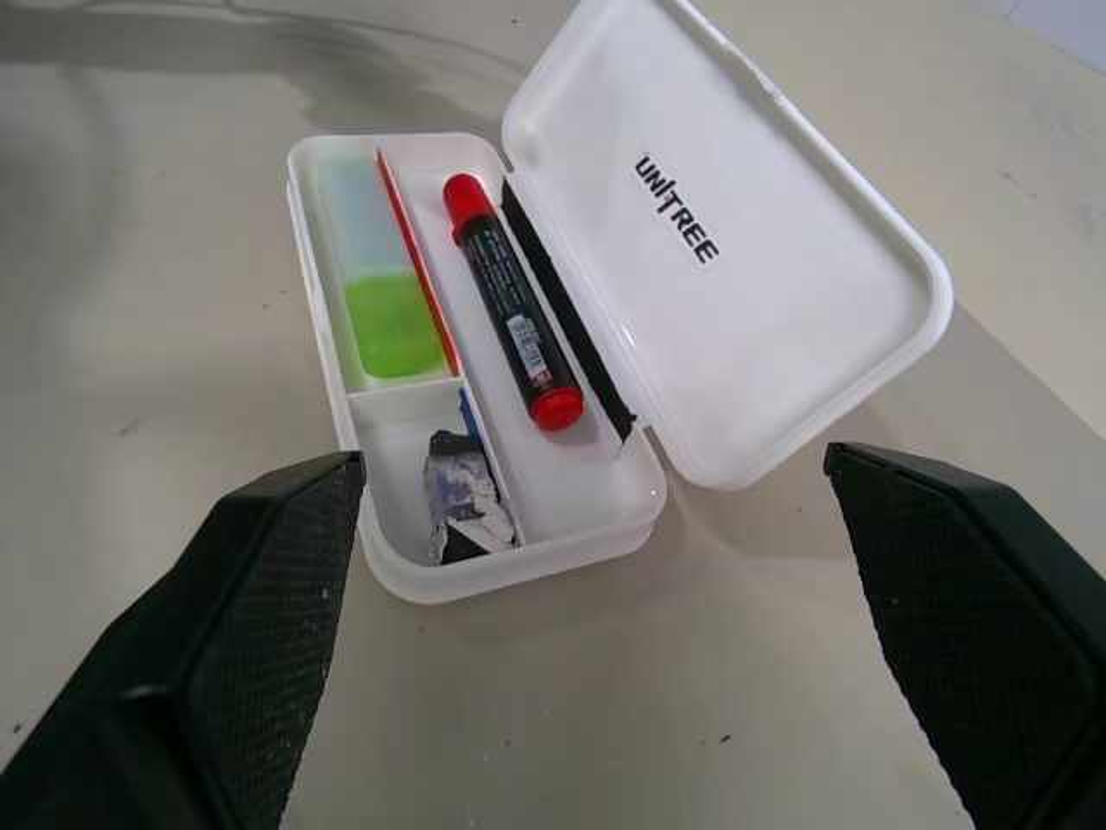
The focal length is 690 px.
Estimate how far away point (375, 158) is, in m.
0.27
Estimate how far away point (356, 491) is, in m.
0.10
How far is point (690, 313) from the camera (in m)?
0.21
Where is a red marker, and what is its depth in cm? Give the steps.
Location: (540, 363)
Endpoints: (487, 312), (531, 292)
Apparent size = sqrt((531 - 487)**2 + (312 - 292)**2) = 48 px
True size ~ 1.6 cm
Distance = focal length * true size / apparent size = 690 * 1.6 / 48 = 23.0 cm
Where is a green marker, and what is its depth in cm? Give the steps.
Location: (386, 301)
Endpoints: (338, 276), (410, 257)
Apparent size = sqrt((410 - 338)**2 + (276 - 257)**2) = 74 px
True size ~ 2.5 cm
Distance = focal length * true size / apparent size = 690 * 2.5 / 74 = 23.3 cm
